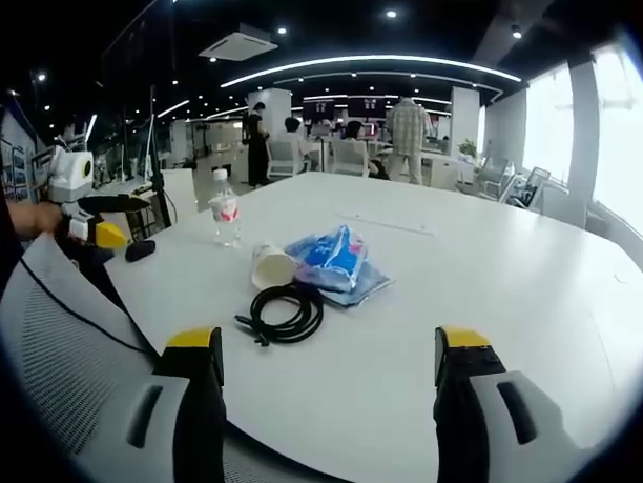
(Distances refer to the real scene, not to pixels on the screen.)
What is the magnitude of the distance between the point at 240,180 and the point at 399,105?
139.78 inches

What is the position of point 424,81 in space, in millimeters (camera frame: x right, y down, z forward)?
(2573, -3997, 4052)

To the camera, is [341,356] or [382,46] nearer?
[341,356]

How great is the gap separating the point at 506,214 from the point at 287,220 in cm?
92.9

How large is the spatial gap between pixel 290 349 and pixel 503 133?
5.80 meters

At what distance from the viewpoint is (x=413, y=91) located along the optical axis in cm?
457.1

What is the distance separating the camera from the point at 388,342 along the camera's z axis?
26.3 centimetres

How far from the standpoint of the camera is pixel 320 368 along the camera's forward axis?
0.762 feet

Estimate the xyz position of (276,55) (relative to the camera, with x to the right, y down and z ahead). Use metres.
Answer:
(-0.982, -3.892, 3.383)

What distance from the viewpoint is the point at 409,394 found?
191 millimetres

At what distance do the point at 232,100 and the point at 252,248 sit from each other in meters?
6.59

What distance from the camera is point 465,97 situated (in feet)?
12.16

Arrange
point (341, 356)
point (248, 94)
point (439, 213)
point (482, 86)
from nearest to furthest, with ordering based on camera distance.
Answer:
point (341, 356) < point (439, 213) < point (482, 86) < point (248, 94)

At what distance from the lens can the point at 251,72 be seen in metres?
3.91

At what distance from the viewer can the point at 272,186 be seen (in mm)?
1009

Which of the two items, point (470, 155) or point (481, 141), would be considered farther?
point (481, 141)

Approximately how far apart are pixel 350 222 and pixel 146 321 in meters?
0.55

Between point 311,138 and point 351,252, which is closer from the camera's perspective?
point 351,252

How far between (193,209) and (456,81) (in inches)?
223.37

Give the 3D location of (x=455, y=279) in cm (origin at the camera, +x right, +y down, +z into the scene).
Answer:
(26.0, 7.6, 37.3)

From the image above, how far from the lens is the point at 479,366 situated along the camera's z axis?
0.06 metres

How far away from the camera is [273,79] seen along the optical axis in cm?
464.1

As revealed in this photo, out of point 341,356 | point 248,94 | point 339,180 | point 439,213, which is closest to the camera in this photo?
point 341,356
